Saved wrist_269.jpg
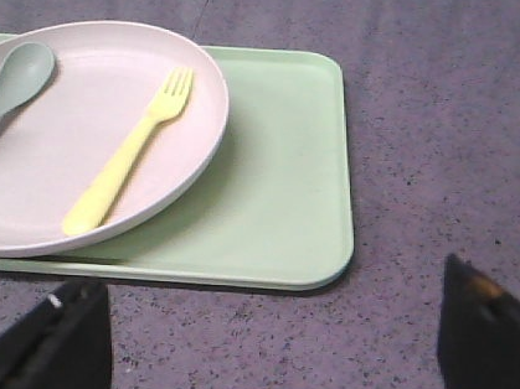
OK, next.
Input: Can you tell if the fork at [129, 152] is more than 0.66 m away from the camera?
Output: No
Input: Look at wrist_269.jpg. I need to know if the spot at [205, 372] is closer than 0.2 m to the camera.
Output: No
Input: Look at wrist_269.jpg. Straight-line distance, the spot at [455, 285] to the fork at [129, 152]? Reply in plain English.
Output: The 3D distance between the spot at [455, 285] and the fork at [129, 152] comes to 0.35 m.
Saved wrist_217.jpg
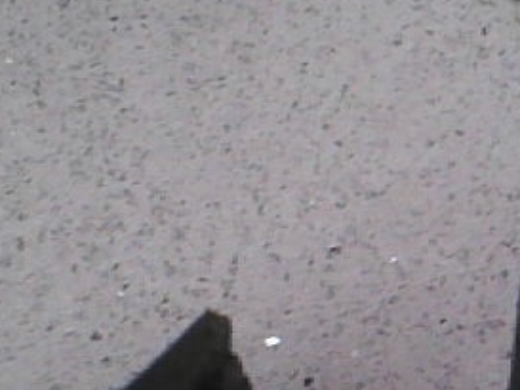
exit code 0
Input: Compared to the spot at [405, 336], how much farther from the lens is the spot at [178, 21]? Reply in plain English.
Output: Taking the spot at [405, 336] as the reference, the spot at [178, 21] is farther away by 0.04 m.
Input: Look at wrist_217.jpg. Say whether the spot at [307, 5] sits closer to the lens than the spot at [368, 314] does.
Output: No
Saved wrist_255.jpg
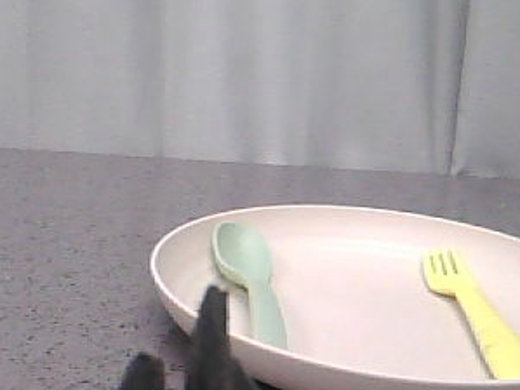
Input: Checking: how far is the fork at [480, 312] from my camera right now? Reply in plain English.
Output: The range from the camera to the fork at [480, 312] is 0.43 m.
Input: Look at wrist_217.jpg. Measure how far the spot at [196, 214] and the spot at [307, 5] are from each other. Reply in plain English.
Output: distance from the spot at [196, 214] to the spot at [307, 5] is roughly 0.09 m
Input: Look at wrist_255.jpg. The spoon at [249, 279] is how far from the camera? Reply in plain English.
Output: The range from the camera to the spoon at [249, 279] is 0.44 m.
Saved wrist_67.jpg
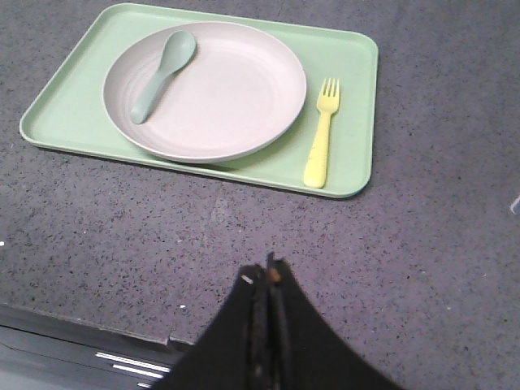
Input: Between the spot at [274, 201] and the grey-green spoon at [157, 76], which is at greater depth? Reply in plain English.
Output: Depth comparison of the spot at [274, 201] and the grey-green spoon at [157, 76]: the farther is the grey-green spoon at [157, 76].
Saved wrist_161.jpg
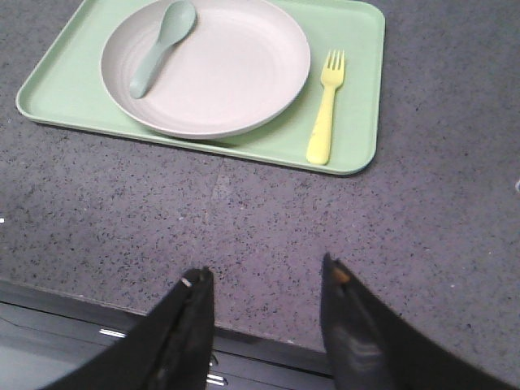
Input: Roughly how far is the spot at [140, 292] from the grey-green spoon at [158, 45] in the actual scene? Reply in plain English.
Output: Measured in 3D, the distance from the spot at [140, 292] to the grey-green spoon at [158, 45] is 0.29 m.
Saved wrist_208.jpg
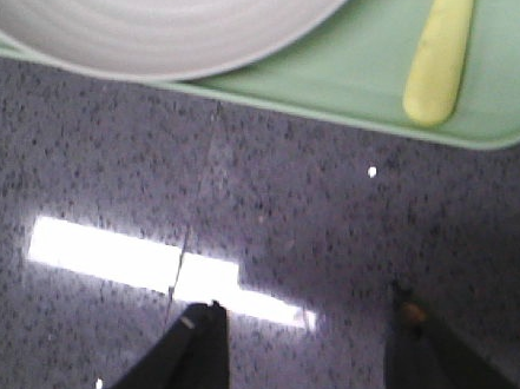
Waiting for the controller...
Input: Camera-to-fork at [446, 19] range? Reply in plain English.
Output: The fork at [446, 19] is at a depth of 0.25 m.
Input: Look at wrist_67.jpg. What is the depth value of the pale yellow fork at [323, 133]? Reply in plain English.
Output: The distance between the lens and the pale yellow fork at [323, 133] is 0.43 m.
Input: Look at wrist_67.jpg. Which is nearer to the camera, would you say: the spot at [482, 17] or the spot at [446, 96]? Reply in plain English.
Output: Of the two, the spot at [482, 17] and the spot at [446, 96], the one nearest the camera is the spot at [446, 96].
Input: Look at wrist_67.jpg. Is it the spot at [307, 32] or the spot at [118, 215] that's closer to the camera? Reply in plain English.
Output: Looking at the spot at [307, 32] and the spot at [118, 215], what sits nearer the lens is the spot at [118, 215].
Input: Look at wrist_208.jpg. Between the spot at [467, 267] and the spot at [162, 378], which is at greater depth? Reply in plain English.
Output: Between the spot at [467, 267] and the spot at [162, 378], the more distant from the lens is the spot at [467, 267].
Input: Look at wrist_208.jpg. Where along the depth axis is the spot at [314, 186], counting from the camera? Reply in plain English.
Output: Along the camera's viewing axis, the spot at [314, 186] is 0.26 m out.
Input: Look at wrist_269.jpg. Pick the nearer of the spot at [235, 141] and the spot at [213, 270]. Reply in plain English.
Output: Of the spot at [235, 141] and the spot at [213, 270], the one in front from the camera's view is the spot at [213, 270].
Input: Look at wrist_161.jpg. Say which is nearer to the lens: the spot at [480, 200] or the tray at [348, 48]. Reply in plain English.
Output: Comparing how far the spot at [480, 200] and the tray at [348, 48] are from the camera, the nearer is the spot at [480, 200].
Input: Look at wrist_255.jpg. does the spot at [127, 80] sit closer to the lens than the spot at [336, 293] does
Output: No
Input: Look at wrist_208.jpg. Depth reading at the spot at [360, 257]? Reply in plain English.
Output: The distance from the camera to the spot at [360, 257] is 0.26 m.
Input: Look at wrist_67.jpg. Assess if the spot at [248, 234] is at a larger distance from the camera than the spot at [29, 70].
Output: No
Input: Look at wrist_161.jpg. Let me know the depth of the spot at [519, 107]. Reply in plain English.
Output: The spot at [519, 107] has a depth from the camera of 0.43 m.
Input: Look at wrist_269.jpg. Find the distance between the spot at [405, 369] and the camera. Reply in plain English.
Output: The spot at [405, 369] is at a depth of 0.31 m.
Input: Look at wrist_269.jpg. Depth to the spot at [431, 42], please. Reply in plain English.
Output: The camera sees the spot at [431, 42] at a depth of 0.57 m.
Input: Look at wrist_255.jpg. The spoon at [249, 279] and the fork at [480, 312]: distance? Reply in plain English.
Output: The spoon at [249, 279] and the fork at [480, 312] sit about 0.11 m from each other.
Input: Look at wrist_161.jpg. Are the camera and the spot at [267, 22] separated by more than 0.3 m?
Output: Yes
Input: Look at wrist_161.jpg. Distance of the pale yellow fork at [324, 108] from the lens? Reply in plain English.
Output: Along the camera's viewing axis, the pale yellow fork at [324, 108] is 0.42 m out.
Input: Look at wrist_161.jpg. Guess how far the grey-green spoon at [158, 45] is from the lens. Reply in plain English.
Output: Relative to the camera, the grey-green spoon at [158, 45] sits at a depth of 0.47 m.
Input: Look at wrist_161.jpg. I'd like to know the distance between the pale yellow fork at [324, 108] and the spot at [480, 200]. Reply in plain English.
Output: The distance separating the pale yellow fork at [324, 108] and the spot at [480, 200] is roughly 0.17 m.
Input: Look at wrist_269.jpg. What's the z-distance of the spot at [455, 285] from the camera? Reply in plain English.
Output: From where the picture was taken, the spot at [455, 285] is about 0.11 m away.
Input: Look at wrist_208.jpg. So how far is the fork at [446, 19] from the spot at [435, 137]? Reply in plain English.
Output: The estimated distance from the spot at [435, 137] to the fork at [446, 19] is 0.05 m.
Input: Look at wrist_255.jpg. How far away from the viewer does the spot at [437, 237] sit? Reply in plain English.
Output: Relative to the camera, the spot at [437, 237] sits at a depth of 0.52 m.
